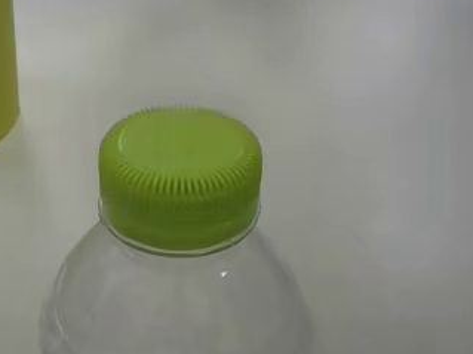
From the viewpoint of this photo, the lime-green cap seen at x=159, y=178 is 10.1 cm away.
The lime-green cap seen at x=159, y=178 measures 3.0 cm across.
